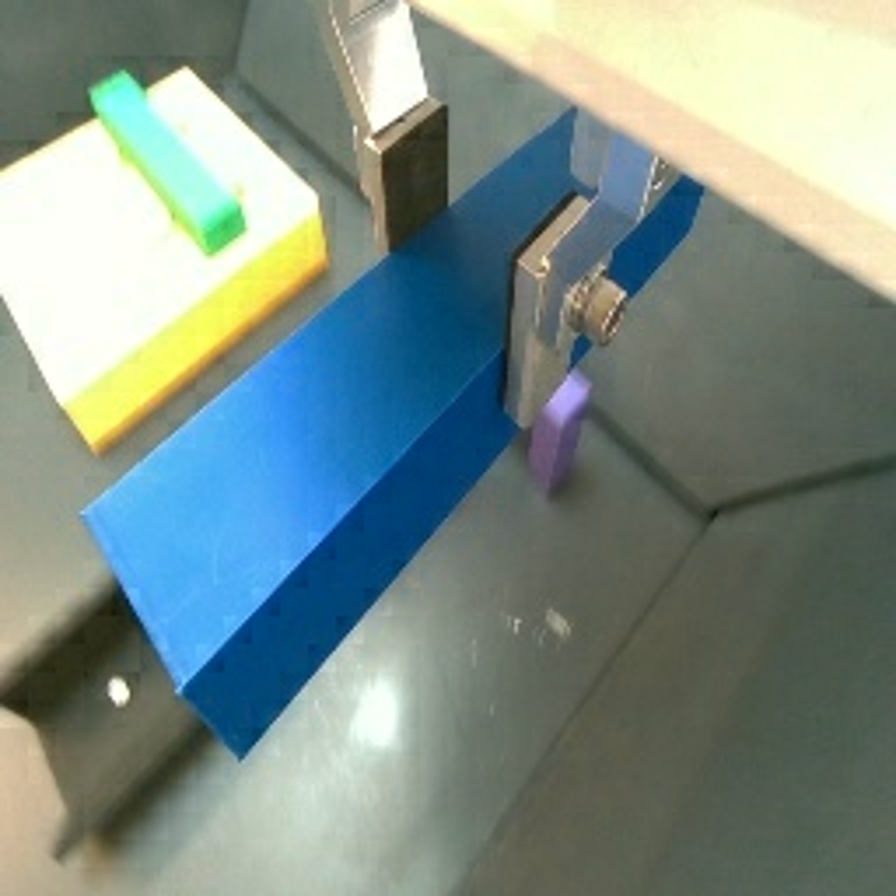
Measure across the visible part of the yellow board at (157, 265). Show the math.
Real size ≈ 23.8 cm
Endpoints: (56, 141), (225, 347)
Size in pixels = √((225 − 56)² + (347 − 141)²) = 266 px
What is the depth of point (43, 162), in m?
0.498
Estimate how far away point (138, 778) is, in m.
0.293
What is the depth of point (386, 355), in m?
0.122
